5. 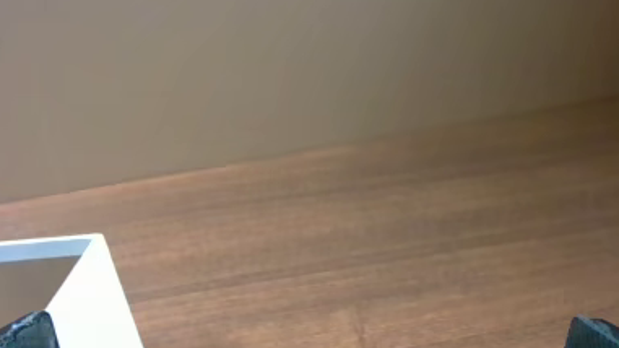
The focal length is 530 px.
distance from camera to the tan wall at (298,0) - 55.8 cm
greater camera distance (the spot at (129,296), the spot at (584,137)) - the spot at (584,137)
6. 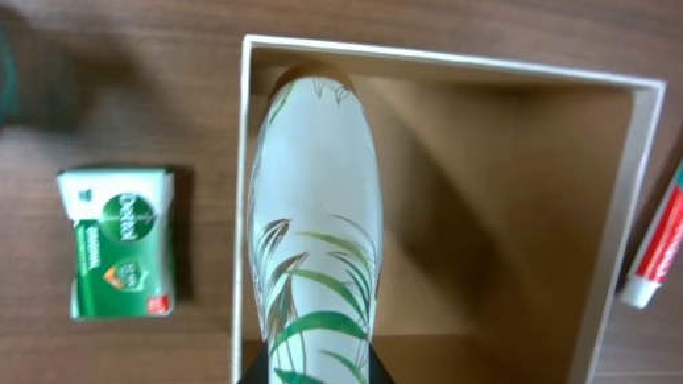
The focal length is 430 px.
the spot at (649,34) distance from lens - 30.7 cm
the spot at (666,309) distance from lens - 36.7 cm
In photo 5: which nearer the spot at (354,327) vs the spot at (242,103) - the spot at (354,327)
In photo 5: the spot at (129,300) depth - 42.9 cm
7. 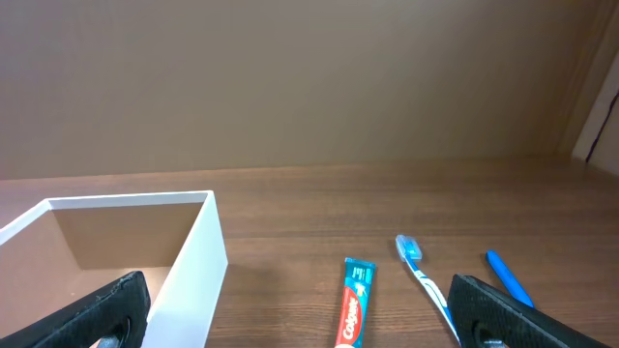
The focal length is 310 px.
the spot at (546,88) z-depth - 57.4 cm
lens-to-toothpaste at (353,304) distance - 29.4 cm
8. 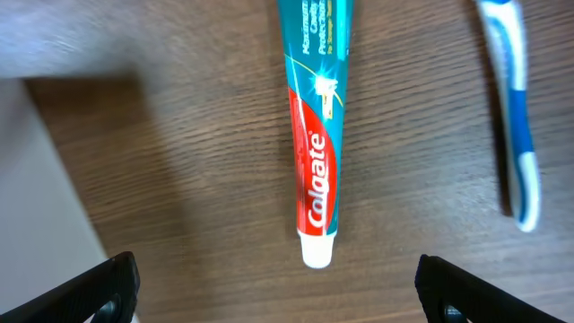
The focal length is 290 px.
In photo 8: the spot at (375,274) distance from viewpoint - 18.2 cm
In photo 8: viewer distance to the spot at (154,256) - 18.5 cm
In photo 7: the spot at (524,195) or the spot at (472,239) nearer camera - the spot at (472,239)
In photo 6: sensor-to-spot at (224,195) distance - 26.5 cm
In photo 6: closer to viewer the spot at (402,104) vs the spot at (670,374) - the spot at (402,104)
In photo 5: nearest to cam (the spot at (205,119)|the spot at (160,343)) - the spot at (160,343)
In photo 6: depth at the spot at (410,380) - 26.6 cm
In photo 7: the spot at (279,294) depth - 33.3 cm
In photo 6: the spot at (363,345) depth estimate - 7.4 cm
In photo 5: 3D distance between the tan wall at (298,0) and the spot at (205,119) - 17.0 cm
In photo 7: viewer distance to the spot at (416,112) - 59.1 cm
